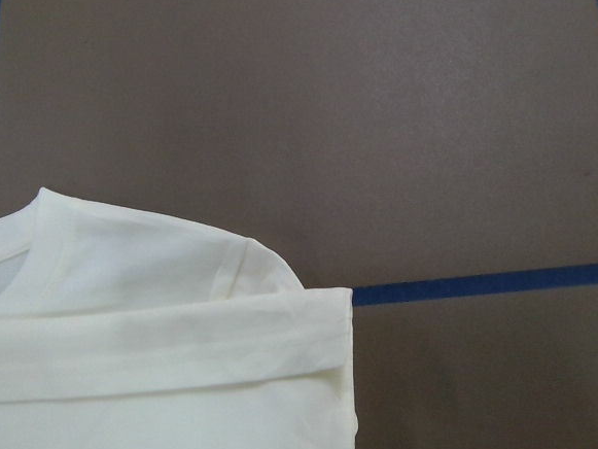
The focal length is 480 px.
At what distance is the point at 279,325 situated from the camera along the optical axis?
9.64 inches

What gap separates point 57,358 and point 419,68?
26.2 centimetres

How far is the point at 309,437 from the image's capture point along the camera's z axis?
235mm

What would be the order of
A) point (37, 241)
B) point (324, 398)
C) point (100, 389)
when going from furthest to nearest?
point (37, 241) → point (100, 389) → point (324, 398)

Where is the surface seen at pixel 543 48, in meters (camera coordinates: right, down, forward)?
(0.140, -0.101, 0.267)

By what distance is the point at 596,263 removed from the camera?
0.234 metres

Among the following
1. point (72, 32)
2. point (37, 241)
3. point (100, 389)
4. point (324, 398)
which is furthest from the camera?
point (72, 32)

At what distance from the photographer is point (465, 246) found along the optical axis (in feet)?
0.809

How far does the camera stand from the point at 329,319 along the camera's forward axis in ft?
0.786

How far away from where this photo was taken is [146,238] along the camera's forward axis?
0.903 ft

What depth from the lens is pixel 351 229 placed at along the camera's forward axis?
0.850 ft

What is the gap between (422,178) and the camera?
260mm

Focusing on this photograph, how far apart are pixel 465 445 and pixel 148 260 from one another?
0.190m

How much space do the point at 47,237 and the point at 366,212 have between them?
188 millimetres

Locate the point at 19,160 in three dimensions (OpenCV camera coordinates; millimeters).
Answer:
(-178, -41, 306)

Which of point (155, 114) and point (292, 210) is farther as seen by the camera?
point (155, 114)

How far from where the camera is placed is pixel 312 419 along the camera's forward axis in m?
0.236

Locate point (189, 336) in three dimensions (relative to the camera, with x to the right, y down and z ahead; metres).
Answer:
(-0.058, 0.059, 0.255)

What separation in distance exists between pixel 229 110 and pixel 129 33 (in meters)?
0.095

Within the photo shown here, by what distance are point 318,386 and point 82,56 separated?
0.851ft

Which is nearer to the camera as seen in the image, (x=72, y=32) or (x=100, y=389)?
(x=100, y=389)

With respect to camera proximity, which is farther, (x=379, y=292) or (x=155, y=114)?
(x=155, y=114)

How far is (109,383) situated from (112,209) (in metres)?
0.097
